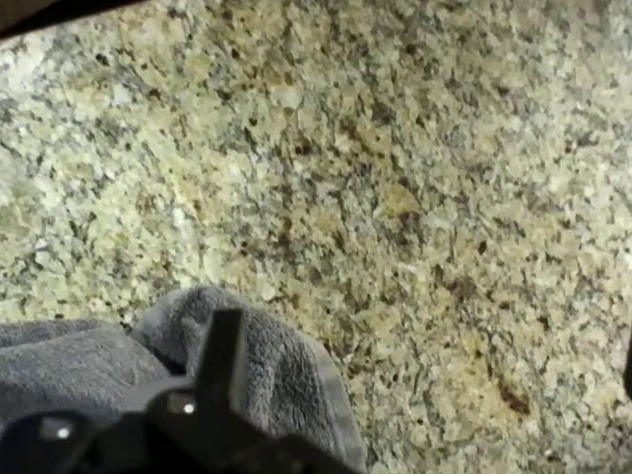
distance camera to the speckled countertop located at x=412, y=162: 0.45 m.
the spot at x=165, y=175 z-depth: 0.45 m.
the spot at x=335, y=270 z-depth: 0.45 m.
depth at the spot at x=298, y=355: 0.43 m.
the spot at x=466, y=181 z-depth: 0.46 m.
